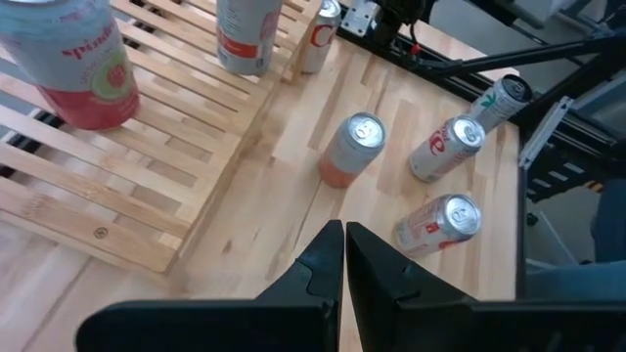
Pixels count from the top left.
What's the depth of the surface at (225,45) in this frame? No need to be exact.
0.30 m, roughly.
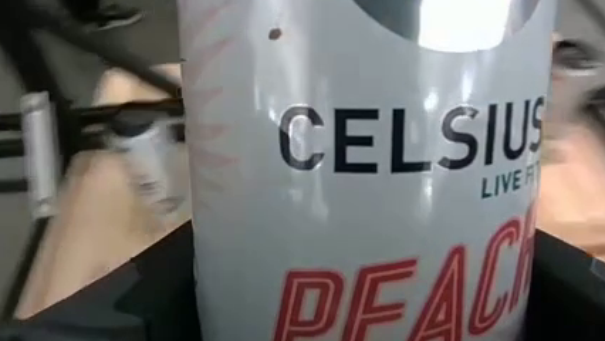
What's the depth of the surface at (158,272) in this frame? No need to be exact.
0.07 m, roughly.
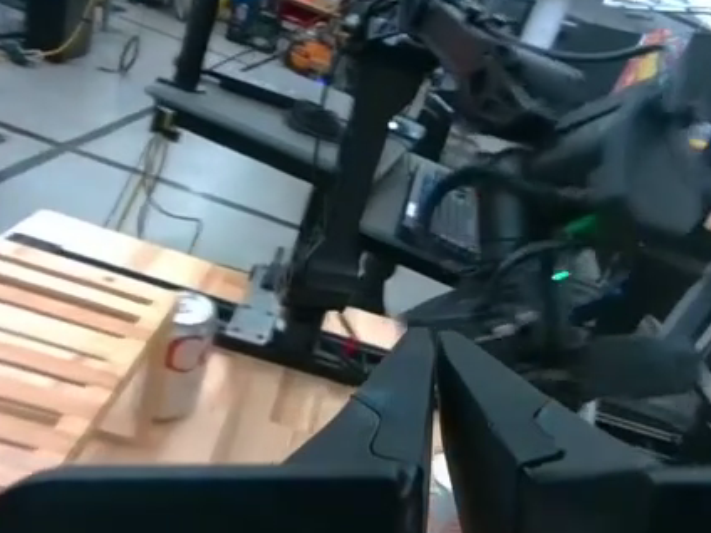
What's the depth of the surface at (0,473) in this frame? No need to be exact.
0.29 m, roughly.
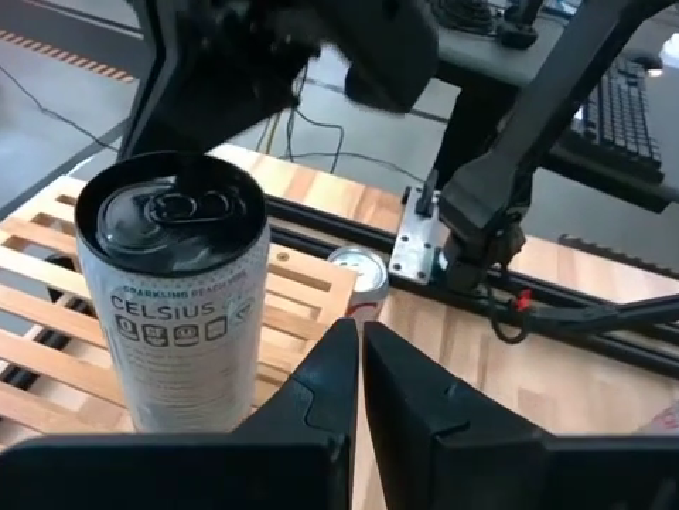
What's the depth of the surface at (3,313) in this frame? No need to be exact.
0.27 m, roughly.
